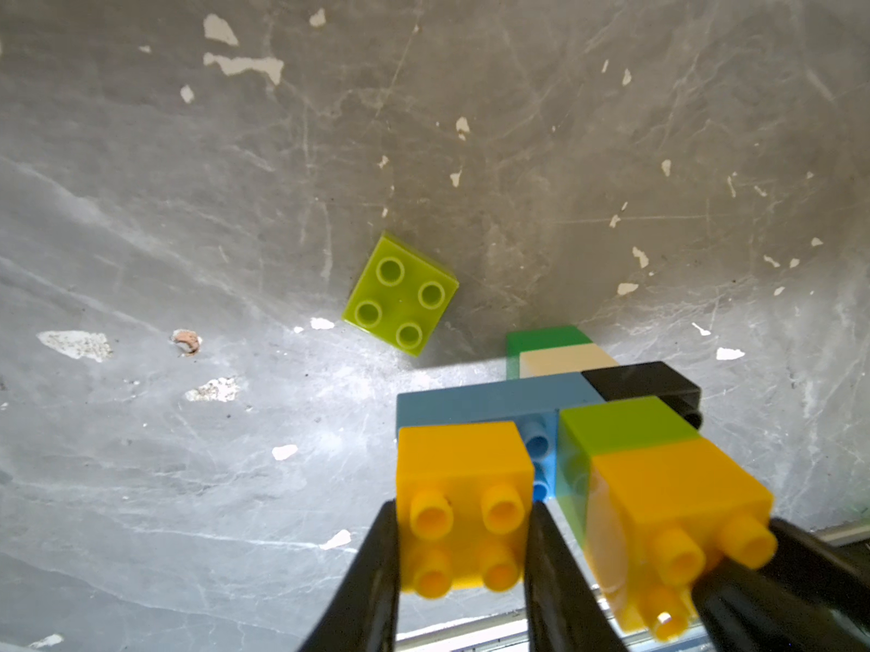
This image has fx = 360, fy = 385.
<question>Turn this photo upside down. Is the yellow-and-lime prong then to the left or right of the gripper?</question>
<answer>left</answer>
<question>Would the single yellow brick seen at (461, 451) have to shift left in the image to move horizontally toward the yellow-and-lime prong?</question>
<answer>no</answer>
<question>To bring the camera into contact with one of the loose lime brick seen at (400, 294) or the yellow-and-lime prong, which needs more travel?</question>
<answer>the loose lime brick</answer>
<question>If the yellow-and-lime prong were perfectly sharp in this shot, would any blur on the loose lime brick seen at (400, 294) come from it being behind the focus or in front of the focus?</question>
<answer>behind the focus</answer>
